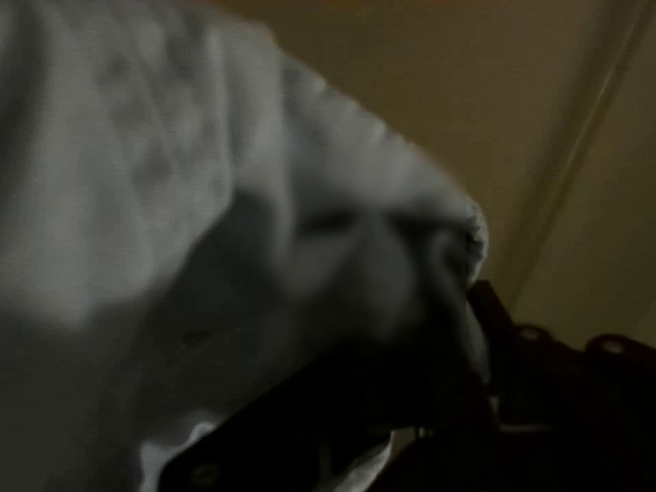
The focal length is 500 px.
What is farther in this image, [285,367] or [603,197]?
[603,197]

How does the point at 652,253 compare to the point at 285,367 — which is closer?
the point at 285,367

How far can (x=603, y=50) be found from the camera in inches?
14.87

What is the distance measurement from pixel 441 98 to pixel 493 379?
0.364 meters

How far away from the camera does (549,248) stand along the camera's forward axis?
1.453 ft

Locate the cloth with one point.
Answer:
(116, 220)

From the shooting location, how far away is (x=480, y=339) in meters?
0.135

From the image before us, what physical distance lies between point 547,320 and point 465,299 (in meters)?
0.363

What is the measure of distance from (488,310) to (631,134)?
33.5 cm

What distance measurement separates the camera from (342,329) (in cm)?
14.8

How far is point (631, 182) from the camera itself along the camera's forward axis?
396mm

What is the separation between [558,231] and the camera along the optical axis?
0.434 m

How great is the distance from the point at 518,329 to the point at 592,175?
0.340m

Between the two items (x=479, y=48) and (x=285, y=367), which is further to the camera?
(x=479, y=48)

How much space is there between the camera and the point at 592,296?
1.435 ft

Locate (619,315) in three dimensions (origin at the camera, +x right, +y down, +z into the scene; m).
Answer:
(0.261, 0.062, 0.431)

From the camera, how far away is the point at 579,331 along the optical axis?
453 millimetres

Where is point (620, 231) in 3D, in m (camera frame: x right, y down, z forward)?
(0.248, -0.013, 0.410)
